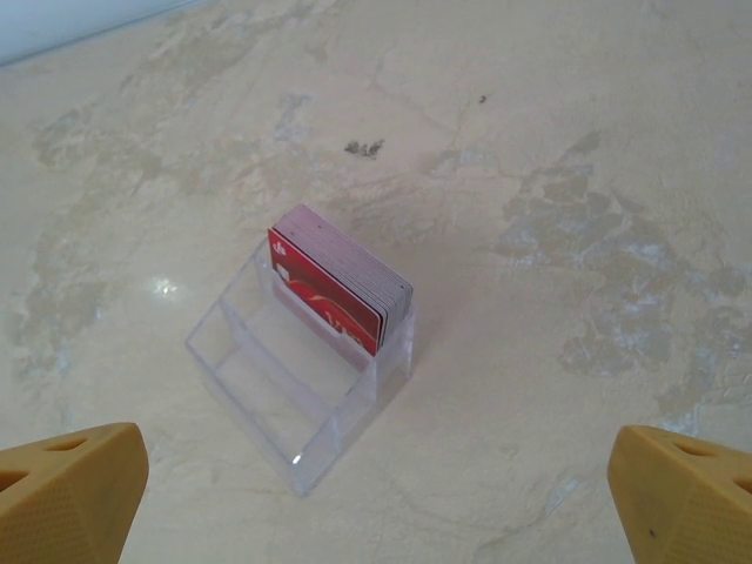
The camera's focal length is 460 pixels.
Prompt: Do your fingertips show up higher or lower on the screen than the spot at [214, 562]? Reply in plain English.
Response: In the picture, the fingertips appear higher than the spot at [214, 562].

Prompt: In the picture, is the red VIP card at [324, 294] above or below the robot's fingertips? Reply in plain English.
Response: The red VIP card at [324, 294] appears above the robot's fingertips in the picture.

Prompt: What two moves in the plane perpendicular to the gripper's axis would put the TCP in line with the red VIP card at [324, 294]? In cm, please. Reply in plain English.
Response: To center the red VIP card at [324, 294] on the tool axis, the gripper moves 2.8 centimeters left and 4.3 centimeters down.

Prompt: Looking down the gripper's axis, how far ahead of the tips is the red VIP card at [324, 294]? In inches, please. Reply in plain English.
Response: Depth-wise, along the approach, the red VIP card at [324, 294] lies in front of the fingers by 5.6 inches.

